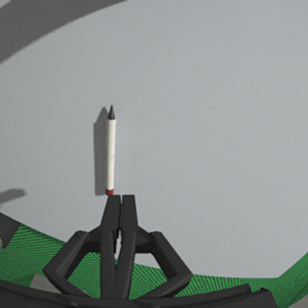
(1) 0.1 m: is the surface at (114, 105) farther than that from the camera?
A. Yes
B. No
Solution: A
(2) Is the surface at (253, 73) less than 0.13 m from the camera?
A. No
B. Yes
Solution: A
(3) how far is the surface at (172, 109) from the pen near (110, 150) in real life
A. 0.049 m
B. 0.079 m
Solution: B
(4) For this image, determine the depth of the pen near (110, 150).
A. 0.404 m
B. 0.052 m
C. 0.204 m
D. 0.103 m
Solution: C
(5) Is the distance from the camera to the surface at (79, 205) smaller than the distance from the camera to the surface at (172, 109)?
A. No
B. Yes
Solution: A
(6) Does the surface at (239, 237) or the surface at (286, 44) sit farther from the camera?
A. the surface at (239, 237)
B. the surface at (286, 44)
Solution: A
